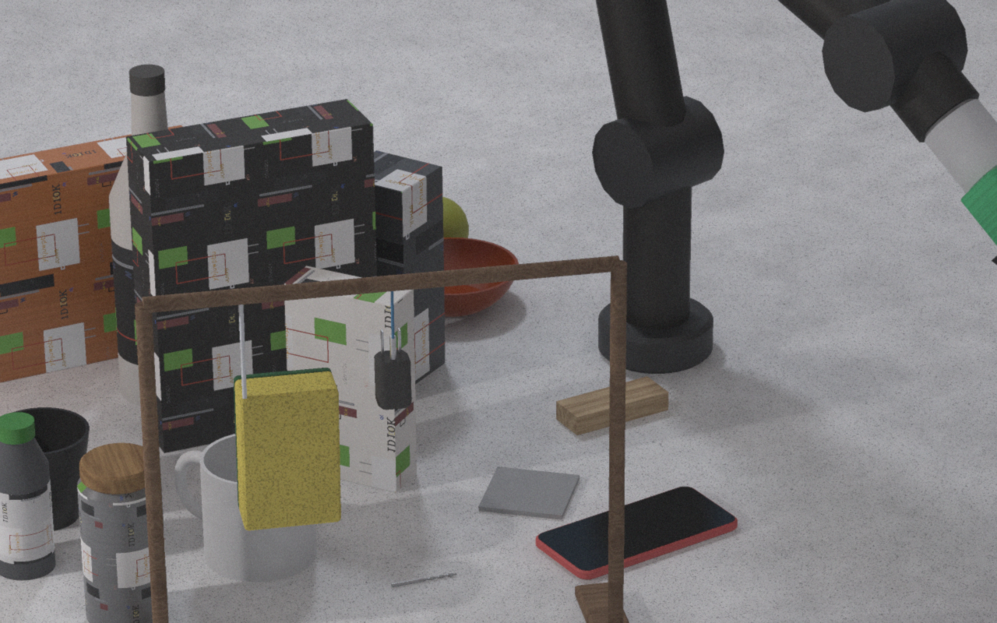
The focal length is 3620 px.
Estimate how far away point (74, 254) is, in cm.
317.9
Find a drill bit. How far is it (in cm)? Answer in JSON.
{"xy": [420, 579], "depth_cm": 288.2}
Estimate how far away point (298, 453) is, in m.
2.664
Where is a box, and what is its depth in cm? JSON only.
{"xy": [241, 235], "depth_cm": 302.3}
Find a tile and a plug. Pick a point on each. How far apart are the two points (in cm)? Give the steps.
Tile: at (529, 493), depth ~ 300.3 cm
Plug: at (392, 375), depth ~ 264.5 cm
Difference across the image ~ 14.6 cm
Depth difference = 300.3 - 264.5 = 35.8 cm
Total distance = sqrt(difference across the image**2 + depth difference**2) = sqrt(14.6**2 + 35.8**2) = 38.7 cm
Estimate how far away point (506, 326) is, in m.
3.293
